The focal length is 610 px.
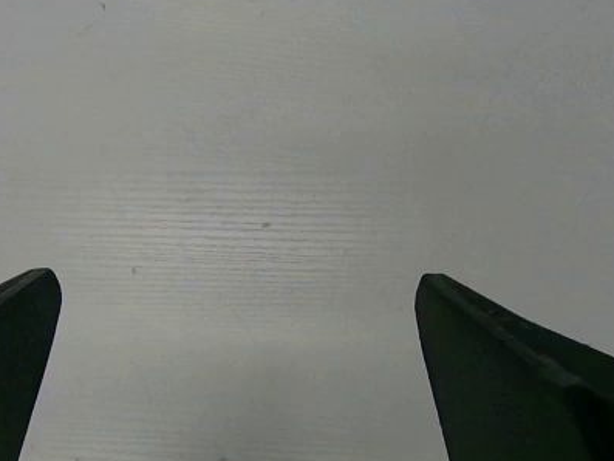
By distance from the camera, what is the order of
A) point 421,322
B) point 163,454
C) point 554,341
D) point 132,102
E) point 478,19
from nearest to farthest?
point 554,341 < point 421,322 < point 163,454 < point 132,102 < point 478,19

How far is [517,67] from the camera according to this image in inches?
13.96

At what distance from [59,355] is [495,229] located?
0.242 metres

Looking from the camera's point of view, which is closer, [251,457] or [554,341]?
[554,341]

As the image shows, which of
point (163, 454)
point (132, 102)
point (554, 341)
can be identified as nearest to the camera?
point (554, 341)

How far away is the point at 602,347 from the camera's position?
336mm

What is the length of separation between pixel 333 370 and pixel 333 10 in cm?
20.2

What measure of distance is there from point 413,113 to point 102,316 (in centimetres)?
20.3

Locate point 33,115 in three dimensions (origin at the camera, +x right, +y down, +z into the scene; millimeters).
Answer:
(-151, -64, 321)

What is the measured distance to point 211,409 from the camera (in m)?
0.310

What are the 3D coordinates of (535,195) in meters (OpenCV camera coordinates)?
(0.126, -0.019, 0.345)

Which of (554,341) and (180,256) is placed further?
(180,256)

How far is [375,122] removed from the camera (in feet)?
1.119

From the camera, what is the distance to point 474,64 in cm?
35.2

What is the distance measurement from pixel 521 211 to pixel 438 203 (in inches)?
1.84

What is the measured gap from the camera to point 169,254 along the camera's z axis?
319mm

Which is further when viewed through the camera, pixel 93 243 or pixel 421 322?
pixel 93 243

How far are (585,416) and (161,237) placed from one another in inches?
10.54

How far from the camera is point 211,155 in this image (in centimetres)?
32.8

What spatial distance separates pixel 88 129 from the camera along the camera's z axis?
0.323 m

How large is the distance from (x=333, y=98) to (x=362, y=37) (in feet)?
0.133

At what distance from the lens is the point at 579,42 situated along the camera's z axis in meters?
0.361

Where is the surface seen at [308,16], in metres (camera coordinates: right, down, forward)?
(0.001, -0.123, 0.346)
